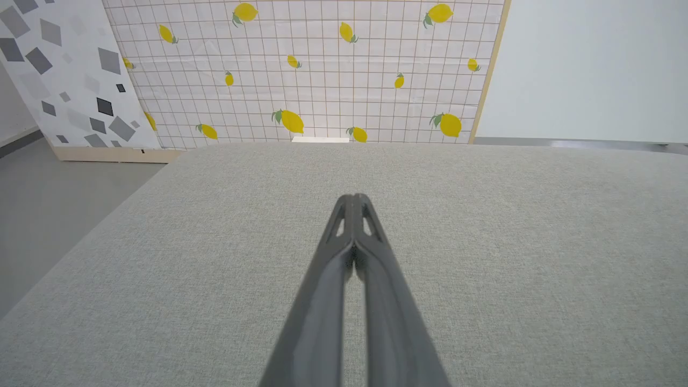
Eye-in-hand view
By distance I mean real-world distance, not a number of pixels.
> If I drew a straight line from the point at <308, 247> to the point at <524, 244>, how long would it be?
roughly 229 mm
> how far away is the point at <90, 156> from the camera in this shot
roughly 1195 mm
> please estimate depth for the point at <430, 28>
roughly 806 mm
> Which is farther from the spot the photo was taken from, the point at <524, 244> or the point at <606, 304>?
the point at <524, 244>
> In terms of distance from the camera, does the point at <459, 174> exceed the point at <308, 247>?
yes
> Using depth, how far is the point at <249, 341> from the point at <459, 174>?
roughly 337 mm
